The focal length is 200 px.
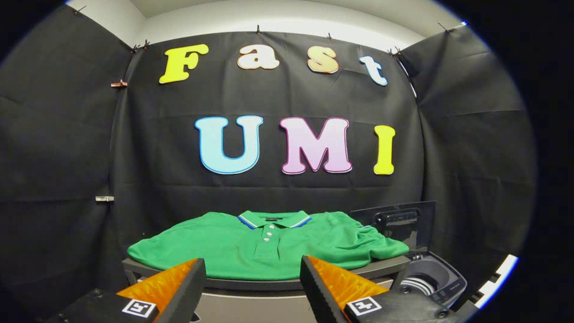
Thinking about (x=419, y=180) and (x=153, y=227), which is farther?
(x=419, y=180)

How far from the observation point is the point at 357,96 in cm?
105.4

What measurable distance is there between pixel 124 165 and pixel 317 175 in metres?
1.005

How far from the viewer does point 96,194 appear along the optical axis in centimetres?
62.8

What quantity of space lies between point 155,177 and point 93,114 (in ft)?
1.764

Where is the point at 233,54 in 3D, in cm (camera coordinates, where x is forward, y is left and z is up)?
(96.1, 27.3, 72.7)

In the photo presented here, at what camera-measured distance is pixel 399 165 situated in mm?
1050

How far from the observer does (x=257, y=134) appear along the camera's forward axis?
3.090 ft

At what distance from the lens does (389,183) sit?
1.028 m

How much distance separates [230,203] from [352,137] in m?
0.734

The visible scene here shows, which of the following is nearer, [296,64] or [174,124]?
[174,124]

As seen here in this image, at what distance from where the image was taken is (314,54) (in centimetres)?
104.6

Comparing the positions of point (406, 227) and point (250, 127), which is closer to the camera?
point (406, 227)

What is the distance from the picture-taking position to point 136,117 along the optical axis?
0.823 meters

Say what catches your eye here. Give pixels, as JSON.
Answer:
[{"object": "table", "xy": [382, 268]}]

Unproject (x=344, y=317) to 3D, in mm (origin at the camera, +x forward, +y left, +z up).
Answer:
(56, -30, -74)

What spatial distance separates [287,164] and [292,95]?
1.366 feet

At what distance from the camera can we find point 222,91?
0.927 metres
